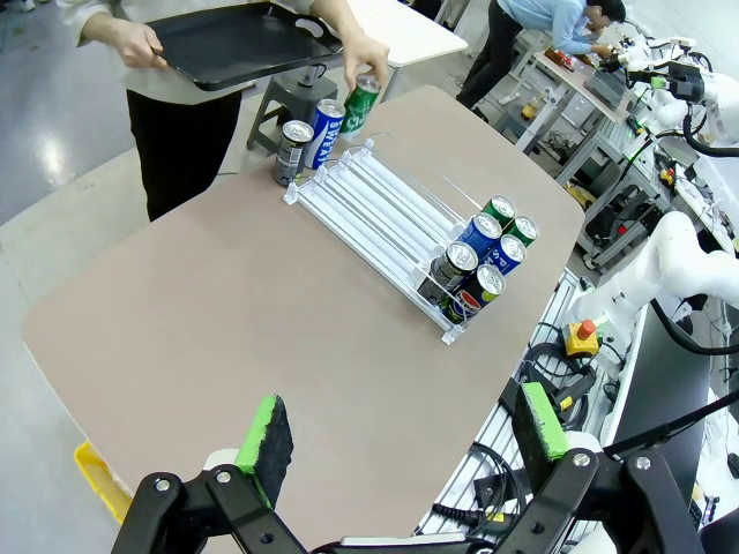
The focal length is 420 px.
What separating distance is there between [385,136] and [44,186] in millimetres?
1592

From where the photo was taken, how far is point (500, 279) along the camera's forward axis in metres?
0.61

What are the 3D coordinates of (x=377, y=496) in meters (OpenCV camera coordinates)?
(0.010, 0.286, 0.509)

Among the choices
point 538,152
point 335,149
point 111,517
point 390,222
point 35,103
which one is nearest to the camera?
point 390,222

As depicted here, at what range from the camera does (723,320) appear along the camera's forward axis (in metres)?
2.86

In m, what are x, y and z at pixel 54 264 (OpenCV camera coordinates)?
(-1.230, -0.068, 1.313)

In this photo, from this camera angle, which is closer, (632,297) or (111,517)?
(632,297)

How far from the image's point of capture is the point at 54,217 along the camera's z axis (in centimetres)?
139.9

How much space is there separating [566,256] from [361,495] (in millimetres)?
726

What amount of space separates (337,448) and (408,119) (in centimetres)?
78.4

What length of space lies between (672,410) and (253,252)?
3.654 ft

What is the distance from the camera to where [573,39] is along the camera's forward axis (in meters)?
1.92

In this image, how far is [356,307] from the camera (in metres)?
0.65

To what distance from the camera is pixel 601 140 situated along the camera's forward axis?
188.7 cm

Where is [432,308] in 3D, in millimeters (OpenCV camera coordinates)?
(105, 44, 689)

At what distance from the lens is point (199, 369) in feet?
1.69

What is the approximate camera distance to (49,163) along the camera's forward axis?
150.3 cm

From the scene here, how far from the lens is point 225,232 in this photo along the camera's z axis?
0.64 meters

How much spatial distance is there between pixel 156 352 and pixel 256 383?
0.471ft

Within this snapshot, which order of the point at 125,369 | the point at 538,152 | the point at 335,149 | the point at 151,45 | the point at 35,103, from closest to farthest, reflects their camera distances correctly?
the point at 125,369
the point at 151,45
the point at 335,149
the point at 35,103
the point at 538,152

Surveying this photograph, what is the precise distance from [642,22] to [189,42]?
4.07 metres

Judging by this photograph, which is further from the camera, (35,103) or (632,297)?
(35,103)

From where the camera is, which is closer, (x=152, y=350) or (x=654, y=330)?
(x=152, y=350)
